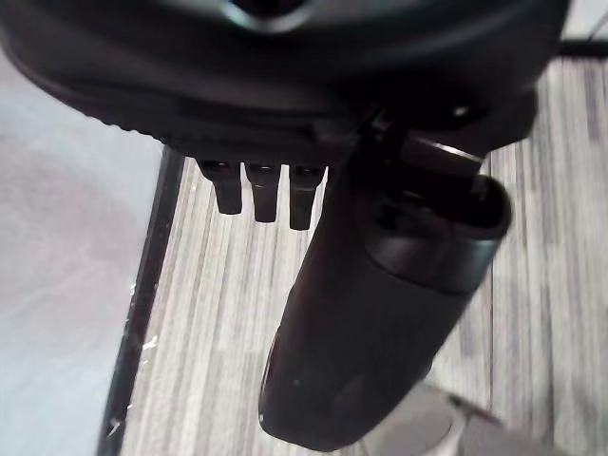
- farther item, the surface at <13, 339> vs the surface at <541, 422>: the surface at <541, 422>
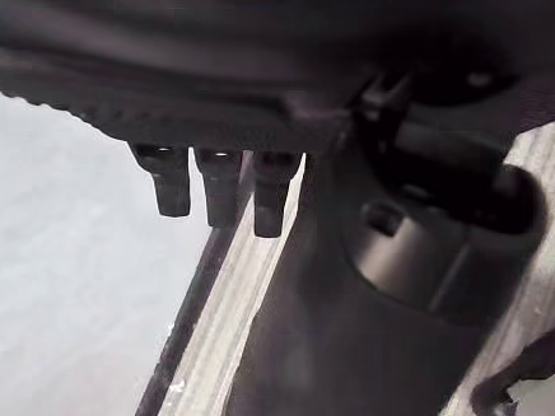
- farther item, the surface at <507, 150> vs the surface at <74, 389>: the surface at <74, 389>
